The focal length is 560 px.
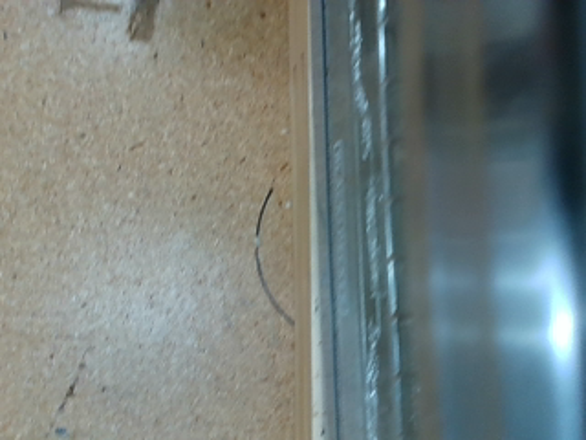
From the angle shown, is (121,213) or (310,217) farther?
(121,213)

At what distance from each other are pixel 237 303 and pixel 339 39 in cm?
14.6

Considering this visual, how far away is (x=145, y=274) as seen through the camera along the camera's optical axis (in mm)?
288

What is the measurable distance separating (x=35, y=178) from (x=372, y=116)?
0.17 metres

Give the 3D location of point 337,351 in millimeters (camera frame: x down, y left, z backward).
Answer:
(53, -14, -224)

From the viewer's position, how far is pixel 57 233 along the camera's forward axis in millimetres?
281

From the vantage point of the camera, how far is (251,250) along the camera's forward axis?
0.29 meters

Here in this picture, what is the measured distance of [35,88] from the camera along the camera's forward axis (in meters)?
0.28

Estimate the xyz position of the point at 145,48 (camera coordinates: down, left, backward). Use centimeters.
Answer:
(-8.5, 7.9, -28.5)

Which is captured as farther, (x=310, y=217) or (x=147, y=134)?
(x=147, y=134)

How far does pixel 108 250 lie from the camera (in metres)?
0.28

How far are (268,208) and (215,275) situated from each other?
4.5 cm

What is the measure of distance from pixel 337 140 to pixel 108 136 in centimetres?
12.8

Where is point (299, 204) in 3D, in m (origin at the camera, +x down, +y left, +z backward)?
(-0.007, 0.001, -0.287)

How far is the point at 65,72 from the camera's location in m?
0.28

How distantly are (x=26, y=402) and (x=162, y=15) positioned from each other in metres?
0.21

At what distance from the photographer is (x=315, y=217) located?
224 millimetres

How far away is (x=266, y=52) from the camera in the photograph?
29.4 centimetres

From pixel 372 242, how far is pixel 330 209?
0.070 ft

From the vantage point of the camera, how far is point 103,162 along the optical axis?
28.3cm
